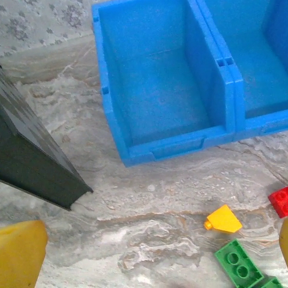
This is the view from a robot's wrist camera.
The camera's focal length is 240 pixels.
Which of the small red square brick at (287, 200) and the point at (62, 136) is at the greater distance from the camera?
point at (62, 136)
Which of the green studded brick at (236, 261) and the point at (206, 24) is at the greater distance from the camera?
point at (206, 24)
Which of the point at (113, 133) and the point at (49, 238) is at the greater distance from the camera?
point at (49, 238)
